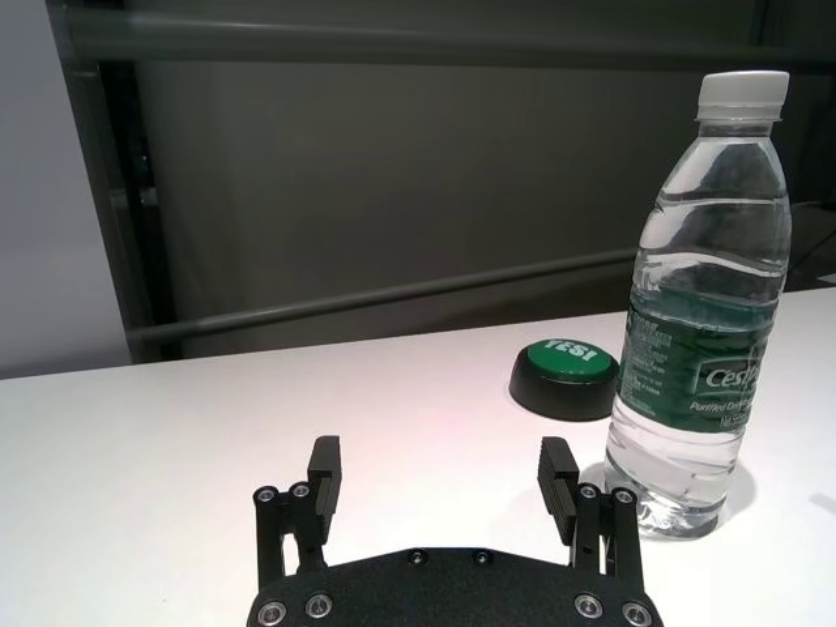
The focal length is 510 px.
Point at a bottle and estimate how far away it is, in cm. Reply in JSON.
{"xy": [709, 273], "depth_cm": 22.1}
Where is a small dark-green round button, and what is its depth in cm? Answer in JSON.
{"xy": [562, 378], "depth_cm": 37.8}
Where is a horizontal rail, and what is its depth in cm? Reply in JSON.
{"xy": [225, 323], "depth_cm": 74.0}
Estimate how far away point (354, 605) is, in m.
0.097
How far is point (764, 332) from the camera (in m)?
0.229
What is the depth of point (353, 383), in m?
0.445
